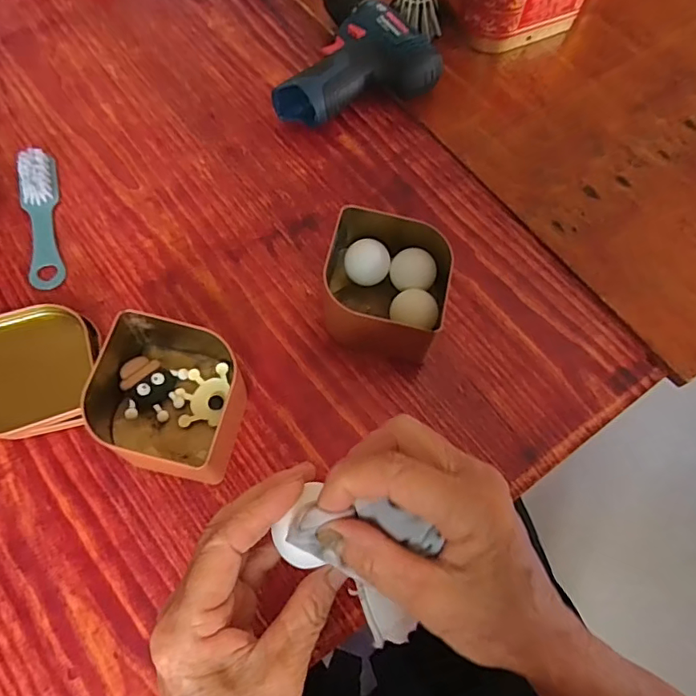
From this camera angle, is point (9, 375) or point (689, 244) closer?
point (9, 375)

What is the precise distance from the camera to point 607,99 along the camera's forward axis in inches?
21.78

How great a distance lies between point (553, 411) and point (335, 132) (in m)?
0.34

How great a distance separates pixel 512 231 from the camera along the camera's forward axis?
49.7cm

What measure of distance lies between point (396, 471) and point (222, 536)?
80mm

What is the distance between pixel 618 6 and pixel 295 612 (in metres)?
0.73

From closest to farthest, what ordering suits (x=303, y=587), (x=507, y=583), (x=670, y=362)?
(x=507, y=583) → (x=303, y=587) → (x=670, y=362)

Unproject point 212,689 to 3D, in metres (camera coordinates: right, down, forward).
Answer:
(-0.053, 0.134, 0.206)

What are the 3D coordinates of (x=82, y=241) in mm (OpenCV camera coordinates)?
(-238, -95, 470)

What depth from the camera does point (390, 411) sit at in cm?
41.8

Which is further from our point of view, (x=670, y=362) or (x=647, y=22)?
(x=647, y=22)

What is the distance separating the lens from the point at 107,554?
36.8 cm

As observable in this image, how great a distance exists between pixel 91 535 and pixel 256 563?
0.585 ft

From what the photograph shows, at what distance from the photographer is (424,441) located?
23.3cm

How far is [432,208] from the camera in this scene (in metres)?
0.50

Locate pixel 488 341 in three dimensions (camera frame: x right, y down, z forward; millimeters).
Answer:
(121, -6, 450)

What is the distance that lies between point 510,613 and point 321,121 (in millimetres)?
459

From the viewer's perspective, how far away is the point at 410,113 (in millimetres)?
549

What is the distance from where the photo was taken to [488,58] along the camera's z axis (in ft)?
1.96

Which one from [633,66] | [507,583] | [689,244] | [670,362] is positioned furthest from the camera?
[633,66]

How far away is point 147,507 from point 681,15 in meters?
0.77

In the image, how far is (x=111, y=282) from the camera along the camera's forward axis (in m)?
0.46

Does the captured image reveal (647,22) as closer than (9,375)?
No
